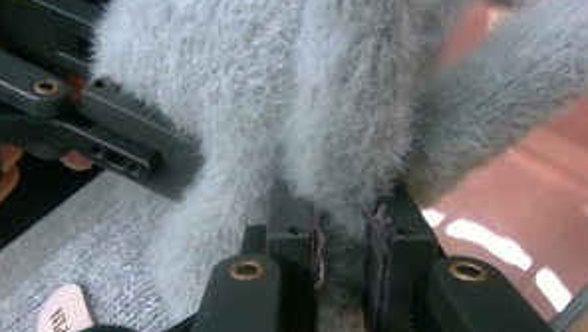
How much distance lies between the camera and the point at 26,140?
0.099 metres

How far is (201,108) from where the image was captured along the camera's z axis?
9.1 centimetres

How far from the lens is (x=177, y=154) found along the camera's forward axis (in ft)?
0.303

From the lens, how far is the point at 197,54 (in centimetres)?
10.2

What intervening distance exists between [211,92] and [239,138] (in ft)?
0.036

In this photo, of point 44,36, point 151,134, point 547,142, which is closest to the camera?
point 151,134

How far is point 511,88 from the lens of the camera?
0.086 metres

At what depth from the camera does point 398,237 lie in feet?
0.240

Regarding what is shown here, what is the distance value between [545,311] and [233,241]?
0.185 meters

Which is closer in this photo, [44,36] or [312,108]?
[312,108]

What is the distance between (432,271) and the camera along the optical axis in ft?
0.229

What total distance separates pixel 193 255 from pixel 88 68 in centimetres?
7.4

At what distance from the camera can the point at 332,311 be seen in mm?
89

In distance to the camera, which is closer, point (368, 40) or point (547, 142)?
point (368, 40)

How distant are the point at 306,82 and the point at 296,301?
0.041 m

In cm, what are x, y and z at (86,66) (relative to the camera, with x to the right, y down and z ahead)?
(-6.4, -3.0, 13.2)

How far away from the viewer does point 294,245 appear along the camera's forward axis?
74mm

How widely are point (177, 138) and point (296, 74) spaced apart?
29 millimetres

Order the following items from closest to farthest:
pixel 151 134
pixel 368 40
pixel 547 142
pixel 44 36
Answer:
pixel 368 40
pixel 151 134
pixel 44 36
pixel 547 142

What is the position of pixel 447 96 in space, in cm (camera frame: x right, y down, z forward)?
(3.3, -1.5, 9.4)

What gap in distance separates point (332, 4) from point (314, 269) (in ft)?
0.157

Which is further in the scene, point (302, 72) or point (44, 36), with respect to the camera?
point (44, 36)

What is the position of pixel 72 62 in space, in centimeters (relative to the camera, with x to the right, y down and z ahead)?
(-6.9, -3.2, 13.4)
